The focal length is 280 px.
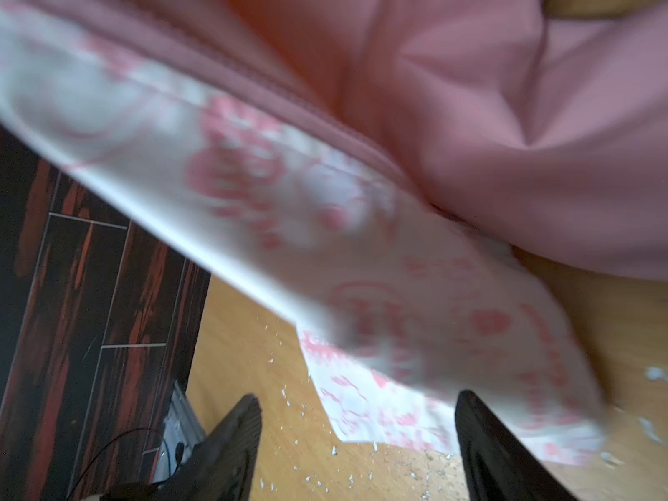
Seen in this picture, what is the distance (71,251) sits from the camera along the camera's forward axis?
0.56 metres

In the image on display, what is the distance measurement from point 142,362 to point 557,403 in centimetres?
75.8

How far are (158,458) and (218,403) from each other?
1.126 ft

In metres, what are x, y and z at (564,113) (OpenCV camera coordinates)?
(0.119, -0.066, 0.135)

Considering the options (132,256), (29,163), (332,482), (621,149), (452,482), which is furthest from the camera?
(132,256)

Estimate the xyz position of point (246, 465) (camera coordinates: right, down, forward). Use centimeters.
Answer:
(-2.6, 6.0, 8.6)

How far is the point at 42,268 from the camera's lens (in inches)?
21.21

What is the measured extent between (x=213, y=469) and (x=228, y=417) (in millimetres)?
17

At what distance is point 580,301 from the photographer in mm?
150

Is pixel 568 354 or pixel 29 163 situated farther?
pixel 29 163

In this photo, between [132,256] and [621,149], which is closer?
[621,149]

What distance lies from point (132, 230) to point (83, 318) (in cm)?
17.7

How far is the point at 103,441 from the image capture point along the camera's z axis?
619mm

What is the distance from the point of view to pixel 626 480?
0.13 metres

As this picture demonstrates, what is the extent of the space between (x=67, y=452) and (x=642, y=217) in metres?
0.90

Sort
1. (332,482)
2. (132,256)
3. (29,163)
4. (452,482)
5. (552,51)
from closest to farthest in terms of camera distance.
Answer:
(552,51)
(452,482)
(332,482)
(29,163)
(132,256)

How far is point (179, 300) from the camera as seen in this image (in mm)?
683

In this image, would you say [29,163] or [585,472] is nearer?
[585,472]

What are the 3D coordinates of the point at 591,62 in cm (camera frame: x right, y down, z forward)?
(12.9, -8.8, 13.0)

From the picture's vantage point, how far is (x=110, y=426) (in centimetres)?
62.4

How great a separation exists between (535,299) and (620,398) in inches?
2.36

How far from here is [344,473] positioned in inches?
10.43

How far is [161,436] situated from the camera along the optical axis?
687 mm
